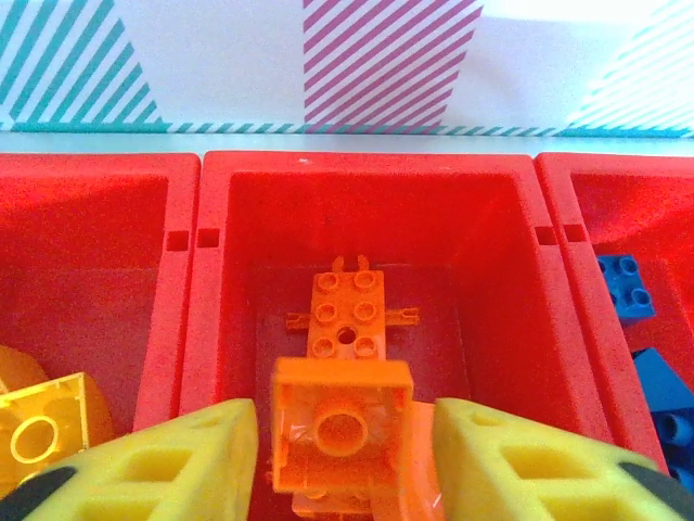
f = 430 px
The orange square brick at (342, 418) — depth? 9.6 centimeters.
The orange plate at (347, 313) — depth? 17.7 centimeters.
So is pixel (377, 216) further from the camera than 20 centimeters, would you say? No.
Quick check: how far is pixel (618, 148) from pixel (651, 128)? 2.6 centimeters.
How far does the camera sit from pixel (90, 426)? 13.0 centimeters.
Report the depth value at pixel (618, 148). 28.8 centimeters.
